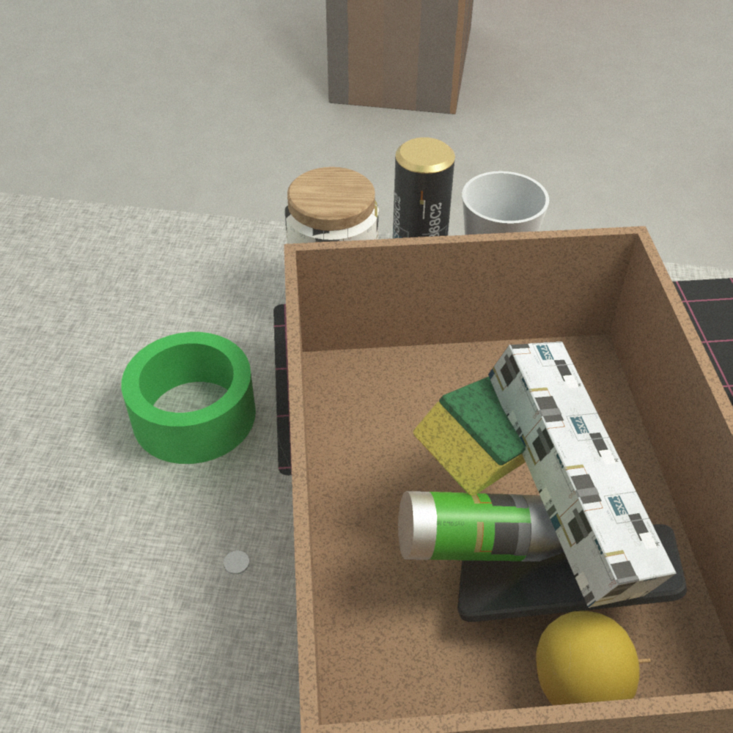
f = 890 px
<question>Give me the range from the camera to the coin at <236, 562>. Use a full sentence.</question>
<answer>The camera sees the coin at <236, 562> at a depth of 65.8cm.</answer>
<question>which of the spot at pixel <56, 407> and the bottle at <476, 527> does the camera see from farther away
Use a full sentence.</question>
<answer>Between the bottle at <476, 527> and the spot at pixel <56, 407>, the one that lies farther from the camera is the spot at pixel <56, 407>.</answer>
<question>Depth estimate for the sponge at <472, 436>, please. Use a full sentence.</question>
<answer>Looking through the camera, the sponge at <472, 436> is about 58.0cm away.</answer>
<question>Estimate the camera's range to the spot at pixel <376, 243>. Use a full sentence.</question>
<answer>The distance between the lens and the spot at pixel <376, 243> is 72.6cm.</answer>
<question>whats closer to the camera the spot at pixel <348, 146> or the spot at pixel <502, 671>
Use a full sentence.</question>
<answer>From the camera's viewpoint, the closer of the spot at pixel <348, 146> and the spot at pixel <502, 671> is the spot at pixel <502, 671>.</answer>
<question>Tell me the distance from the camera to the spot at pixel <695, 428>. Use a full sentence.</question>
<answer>The z-distance from the camera to the spot at pixel <695, 428> is 64.7cm.</answer>
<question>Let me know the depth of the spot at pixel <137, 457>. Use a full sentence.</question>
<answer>The distance from the camera to the spot at pixel <137, 457> is 72.6cm.</answer>
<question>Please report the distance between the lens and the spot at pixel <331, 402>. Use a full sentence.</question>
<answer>The camera is separated from the spot at pixel <331, 402> by 76.3cm.</answer>
